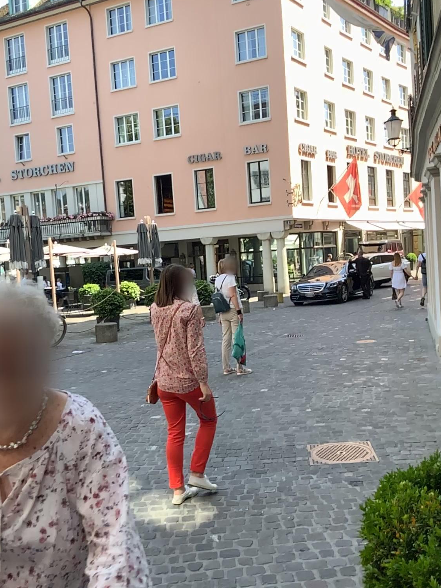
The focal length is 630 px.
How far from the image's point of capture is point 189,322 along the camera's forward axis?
4.16 m

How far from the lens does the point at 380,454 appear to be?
468 cm

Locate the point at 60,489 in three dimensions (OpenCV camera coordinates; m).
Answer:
(-0.33, 0.41, 1.30)

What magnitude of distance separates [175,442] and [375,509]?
9.91ft

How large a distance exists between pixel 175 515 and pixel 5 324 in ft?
10.2

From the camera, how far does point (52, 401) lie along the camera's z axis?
1369mm

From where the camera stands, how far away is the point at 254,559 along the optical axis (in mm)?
3285

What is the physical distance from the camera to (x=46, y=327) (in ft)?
4.36

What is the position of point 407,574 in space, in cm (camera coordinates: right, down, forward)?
(35, 53, 119)

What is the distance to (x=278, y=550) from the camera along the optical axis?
11.0 ft

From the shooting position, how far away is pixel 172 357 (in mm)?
4163

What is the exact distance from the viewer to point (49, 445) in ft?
4.34

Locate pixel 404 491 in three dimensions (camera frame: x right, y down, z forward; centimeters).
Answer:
(41, 44, 139)

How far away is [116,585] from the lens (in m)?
1.27
